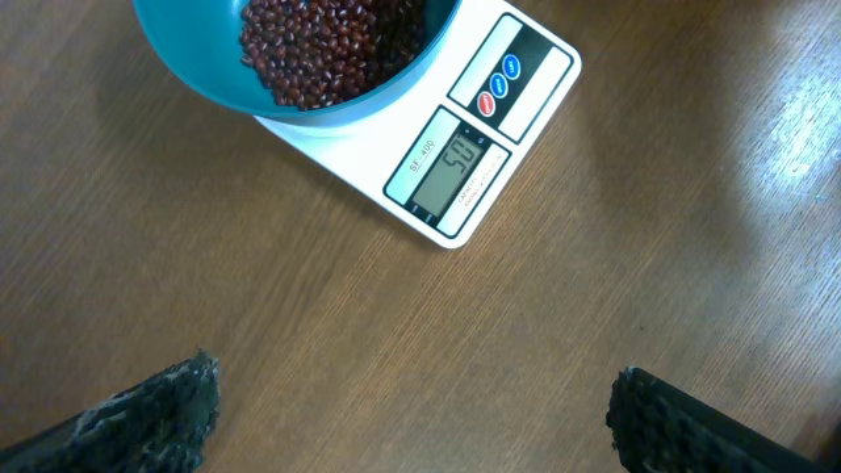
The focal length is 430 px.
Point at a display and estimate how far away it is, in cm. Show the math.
Location: (460, 158)
Edges: (423, 208), (471, 141)
Apparent span = √((471 - 423)² + (208 - 141)²) = 82 px
Physical span ≈ 5.3 cm
Depth = focal length · physical span / apparent span = 430 · 5.3 / 82 = 27.8 cm
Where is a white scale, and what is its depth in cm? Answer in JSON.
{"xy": [430, 155], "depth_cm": 27.1}
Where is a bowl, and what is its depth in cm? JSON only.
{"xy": [191, 26], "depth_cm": 23.1}
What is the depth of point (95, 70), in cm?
32.0
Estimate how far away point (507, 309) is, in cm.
27.9
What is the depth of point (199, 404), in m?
0.088
